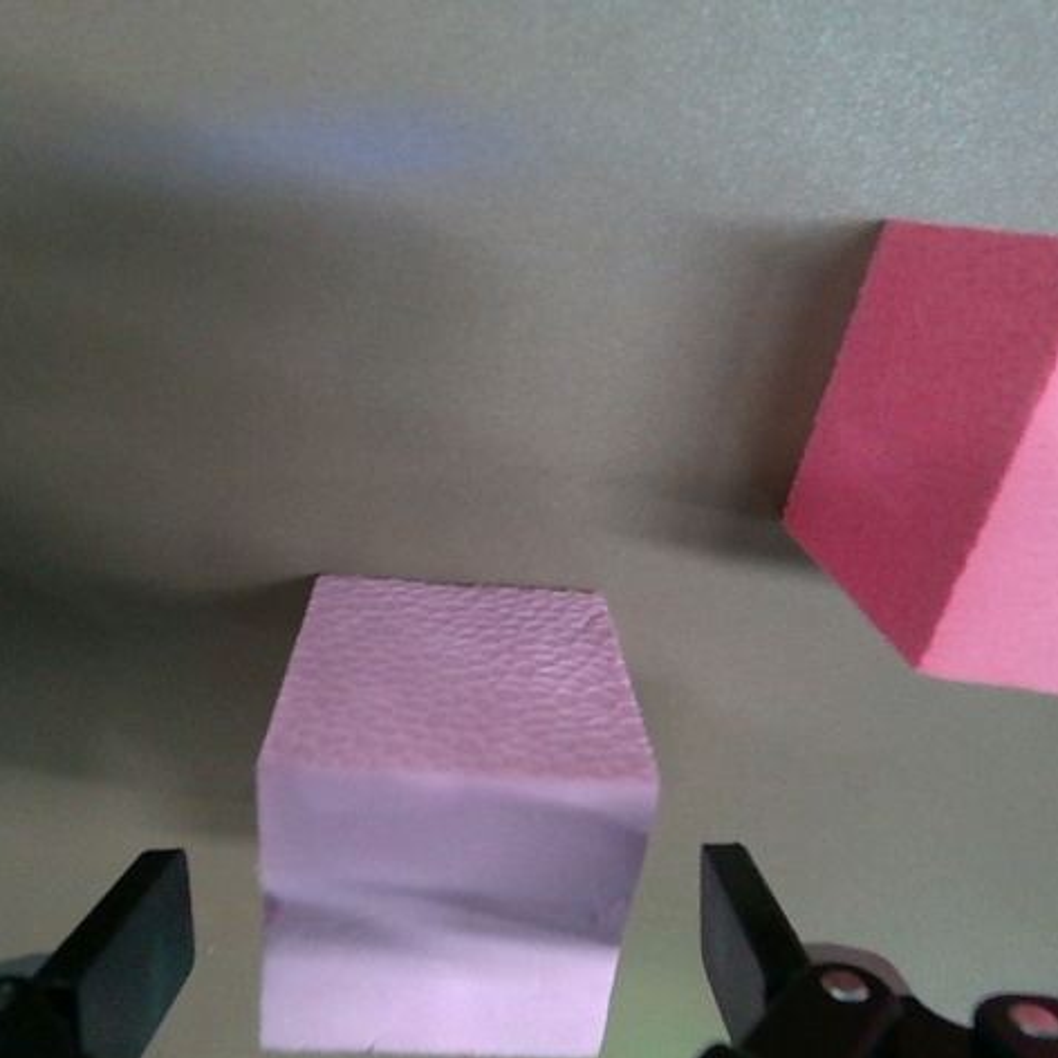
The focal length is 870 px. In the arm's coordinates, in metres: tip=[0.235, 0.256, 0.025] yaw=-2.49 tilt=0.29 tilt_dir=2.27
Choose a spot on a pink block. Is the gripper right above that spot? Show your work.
Pink block: at (451, 897)
Where the gripper would land: (448, 857)
Gap right in the image ~ 0.002 m
Gap up in the image ~ 0.021 m (as if seen from straight overhead; perspective puts the point's pixel below the landing spot)
Image right, in the arm's axes = (cos(yaw), sin(yaw)) = (cos(-2.49), sin(-2.49)) = (-0.795, -0.606)
Image up, in the arm's axes = (-sin(yaw), cos(yaw)) = (0.606, -0.795)
Move = gap right * image right + gap up * image up = 0.002 * (-0.795, -0.606) + 0.021 * (0.606, -0.795) = (0.011, -0.018) m
New position = tip + move = (0.235, 0.256) + (0.011, -0.018) = (0.246, 0.238) m
Distance to move = sqrt(0.011**2 + (-0.018)**2) = 0.021 m
Lined up (within 0.02 m)? 0.021 >= 0.02, so no
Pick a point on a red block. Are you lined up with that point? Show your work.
Red block: at (1018, 518)
Where the gripper would land: (448, 857)
Gap right in the image ~ 0.076 m
Gap up in the image ~ 0.078 m
Image right, in the arm's axes = (cos(yaw), sin(yaw)) = (cos(-2.49), sin(-2.49)) = (-0.795, -0.606)
Image up, in the arm's axes = (-sin(yaw), cos(yaw)) = (0.606, -0.795)
Move = gap right * image right + gap up * image up = 0.076 * (-0.795, -0.606) + 0.078 * (0.606, -0.795) = (-0.013, -0.108) m
New position = tip + move = (0.235, 0.256) + (-0.013, -0.108) = (0.222, 0.148) m
Distance to move = sqrt((-0.013)**2 + (-0.108)**2) = 0.109 m
Lined up (within 0.02 m)? 0.109 >= 0.02, so no
